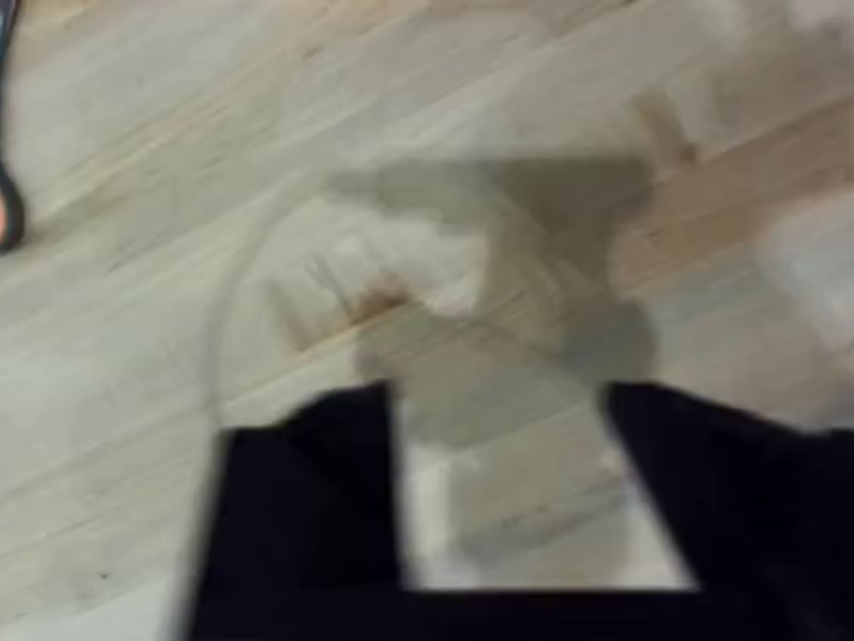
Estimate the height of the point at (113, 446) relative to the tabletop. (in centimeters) 0.0 centimetres
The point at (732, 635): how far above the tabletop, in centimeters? 30.6 centimetres
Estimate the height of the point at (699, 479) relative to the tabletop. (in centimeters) 26.7 centimetres
